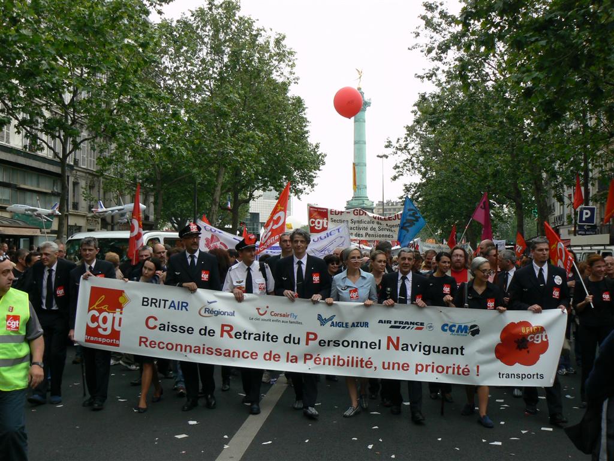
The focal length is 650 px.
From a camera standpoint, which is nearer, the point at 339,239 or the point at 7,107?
the point at 339,239

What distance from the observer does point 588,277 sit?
833cm

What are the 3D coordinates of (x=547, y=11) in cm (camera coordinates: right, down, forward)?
(432, -392, 1166)

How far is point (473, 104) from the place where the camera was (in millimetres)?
23172

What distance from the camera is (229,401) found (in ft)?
24.0

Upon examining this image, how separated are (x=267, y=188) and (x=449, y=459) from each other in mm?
43635

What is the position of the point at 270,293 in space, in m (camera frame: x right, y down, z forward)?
(-0.43, 0.73, 7.58)

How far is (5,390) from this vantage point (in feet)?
13.7

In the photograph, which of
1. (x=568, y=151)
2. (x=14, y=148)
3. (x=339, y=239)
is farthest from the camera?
(x=14, y=148)

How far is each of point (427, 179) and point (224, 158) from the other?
16.5m

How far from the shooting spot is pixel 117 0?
1825cm

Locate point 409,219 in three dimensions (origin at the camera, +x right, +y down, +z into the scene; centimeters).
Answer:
(220, -22, 1387)

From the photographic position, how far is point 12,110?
19.3 meters

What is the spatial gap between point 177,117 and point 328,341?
1597cm

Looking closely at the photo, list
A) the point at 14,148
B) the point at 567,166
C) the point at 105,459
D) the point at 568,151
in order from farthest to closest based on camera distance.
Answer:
the point at 14,148 → the point at 567,166 → the point at 568,151 → the point at 105,459

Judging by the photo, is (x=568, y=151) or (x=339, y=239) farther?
(x=568, y=151)

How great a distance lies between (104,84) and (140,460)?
1744 cm

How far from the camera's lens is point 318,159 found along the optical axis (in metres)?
48.7

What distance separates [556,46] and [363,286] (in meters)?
6.65

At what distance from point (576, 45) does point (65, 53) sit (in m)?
12.9

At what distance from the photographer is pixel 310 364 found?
6840 millimetres

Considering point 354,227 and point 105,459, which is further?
point 354,227

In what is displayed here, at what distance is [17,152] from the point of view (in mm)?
36469
